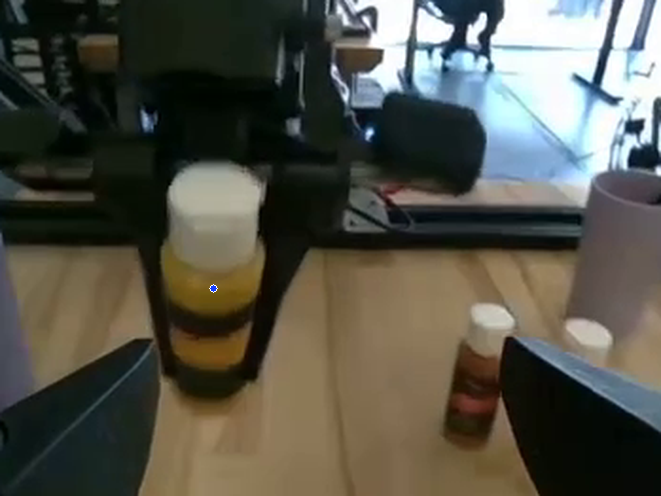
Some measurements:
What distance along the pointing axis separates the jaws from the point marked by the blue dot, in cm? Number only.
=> 7.3
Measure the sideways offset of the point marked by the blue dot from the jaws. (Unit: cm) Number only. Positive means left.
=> 3.3
